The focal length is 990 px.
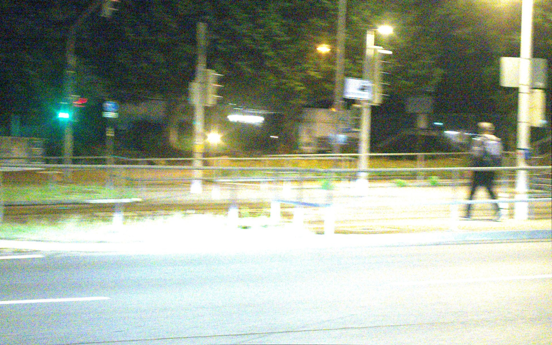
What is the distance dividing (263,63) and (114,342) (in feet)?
127

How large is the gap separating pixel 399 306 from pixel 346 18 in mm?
34113

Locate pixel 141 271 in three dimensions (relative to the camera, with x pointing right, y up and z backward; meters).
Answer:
(-1.44, -1.10, -10.69)

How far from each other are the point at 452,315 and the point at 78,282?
3.74 m

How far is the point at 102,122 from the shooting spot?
155ft

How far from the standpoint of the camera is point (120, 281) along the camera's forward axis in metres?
9.96

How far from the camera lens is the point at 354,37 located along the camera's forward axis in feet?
137

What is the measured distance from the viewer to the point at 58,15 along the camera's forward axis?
39085 mm

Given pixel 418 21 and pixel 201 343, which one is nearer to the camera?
pixel 201 343

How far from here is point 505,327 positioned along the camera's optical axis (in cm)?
815

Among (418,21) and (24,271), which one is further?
(418,21)

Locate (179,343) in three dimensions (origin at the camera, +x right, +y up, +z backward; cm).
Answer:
(-70, -128, -728)

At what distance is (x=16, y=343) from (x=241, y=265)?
4.33 m

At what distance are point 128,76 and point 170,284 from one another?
35508 millimetres

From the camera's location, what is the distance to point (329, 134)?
1883 inches

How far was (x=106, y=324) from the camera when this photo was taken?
7.90 metres

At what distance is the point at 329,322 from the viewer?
8196mm

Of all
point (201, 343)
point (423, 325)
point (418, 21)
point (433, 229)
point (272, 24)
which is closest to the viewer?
point (201, 343)

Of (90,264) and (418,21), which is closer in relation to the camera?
(90,264)

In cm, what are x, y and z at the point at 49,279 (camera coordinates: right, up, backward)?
(-230, -112, -1005)

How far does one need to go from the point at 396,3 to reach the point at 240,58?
24.0 feet

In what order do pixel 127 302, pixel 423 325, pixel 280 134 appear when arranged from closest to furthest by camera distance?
1. pixel 423 325
2. pixel 127 302
3. pixel 280 134

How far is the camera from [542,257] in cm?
1234
